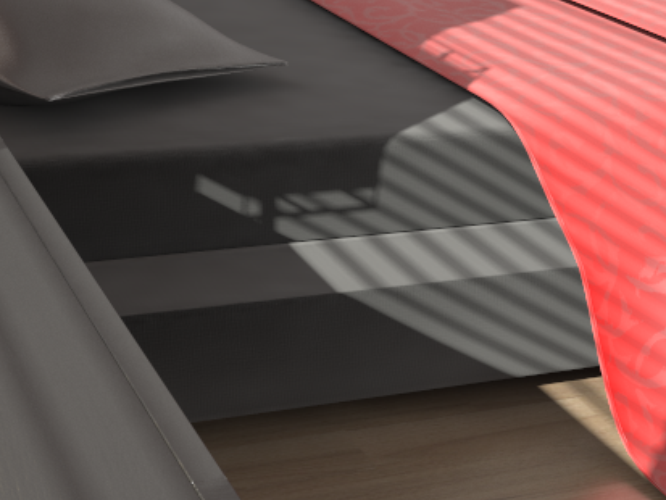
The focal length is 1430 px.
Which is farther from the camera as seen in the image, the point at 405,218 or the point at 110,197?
the point at 405,218

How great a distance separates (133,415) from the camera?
0.82 meters

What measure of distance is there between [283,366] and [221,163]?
252 mm

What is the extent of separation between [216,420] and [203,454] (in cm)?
91

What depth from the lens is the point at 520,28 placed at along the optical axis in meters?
2.22

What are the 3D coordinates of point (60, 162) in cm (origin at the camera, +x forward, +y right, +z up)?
(159, -30, 10)

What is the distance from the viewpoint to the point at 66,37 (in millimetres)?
1695

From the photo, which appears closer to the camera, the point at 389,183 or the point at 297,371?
the point at 297,371

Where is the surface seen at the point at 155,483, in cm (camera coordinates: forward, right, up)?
(75, -9, -12)

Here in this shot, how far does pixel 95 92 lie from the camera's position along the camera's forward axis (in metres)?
1.66

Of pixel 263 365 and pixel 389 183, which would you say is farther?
pixel 389 183

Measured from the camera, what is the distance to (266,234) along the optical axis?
1.72 metres

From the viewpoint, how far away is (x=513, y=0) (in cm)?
241

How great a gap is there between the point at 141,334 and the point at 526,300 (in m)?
0.47

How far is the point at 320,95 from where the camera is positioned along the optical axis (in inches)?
74.3

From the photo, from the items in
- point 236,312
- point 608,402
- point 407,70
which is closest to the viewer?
point 236,312

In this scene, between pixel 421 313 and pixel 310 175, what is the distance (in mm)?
218

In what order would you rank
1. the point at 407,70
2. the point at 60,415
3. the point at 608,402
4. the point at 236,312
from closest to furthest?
the point at 60,415, the point at 236,312, the point at 608,402, the point at 407,70

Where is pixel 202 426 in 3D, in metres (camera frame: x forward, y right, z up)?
(1.67, -0.15, -0.21)

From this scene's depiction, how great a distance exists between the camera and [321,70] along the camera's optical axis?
2.01 metres

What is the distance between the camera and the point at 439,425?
172 cm

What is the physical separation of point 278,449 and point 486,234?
388mm

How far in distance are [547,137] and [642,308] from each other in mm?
247
